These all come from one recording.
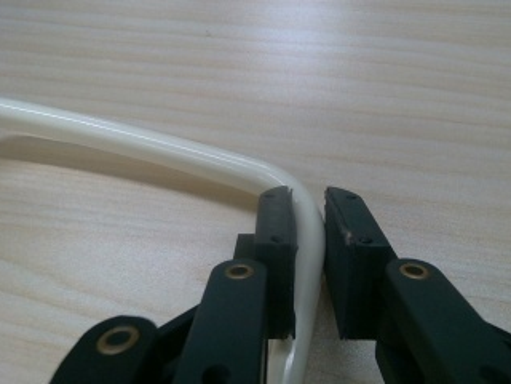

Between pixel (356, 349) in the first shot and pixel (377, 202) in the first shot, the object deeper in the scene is pixel (377, 202) in the first shot.
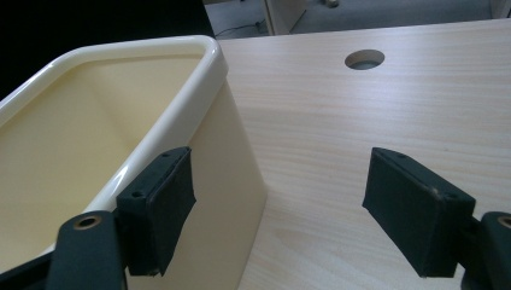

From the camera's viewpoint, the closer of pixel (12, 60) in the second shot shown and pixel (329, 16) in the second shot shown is pixel (12, 60) in the second shot shown.
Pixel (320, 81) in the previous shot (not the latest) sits 157mm from the camera.
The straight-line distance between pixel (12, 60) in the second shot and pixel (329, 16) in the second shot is 1756mm.
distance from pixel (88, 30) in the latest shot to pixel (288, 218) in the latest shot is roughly 1076mm
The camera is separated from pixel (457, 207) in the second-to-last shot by 123mm.
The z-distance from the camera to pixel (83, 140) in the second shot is 228mm.
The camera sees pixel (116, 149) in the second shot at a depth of 253mm.
